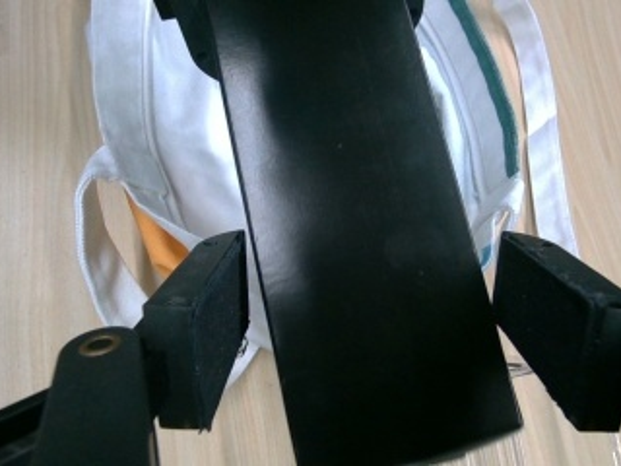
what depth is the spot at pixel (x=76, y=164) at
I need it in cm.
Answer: 25.3 cm
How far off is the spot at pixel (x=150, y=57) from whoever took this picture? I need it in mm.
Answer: 250 mm
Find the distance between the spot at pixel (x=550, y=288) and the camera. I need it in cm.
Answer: 9.1 cm
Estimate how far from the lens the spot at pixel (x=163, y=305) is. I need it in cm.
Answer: 8.3 cm
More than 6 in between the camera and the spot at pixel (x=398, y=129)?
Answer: no
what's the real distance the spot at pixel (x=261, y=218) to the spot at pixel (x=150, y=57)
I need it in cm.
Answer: 21.8 cm
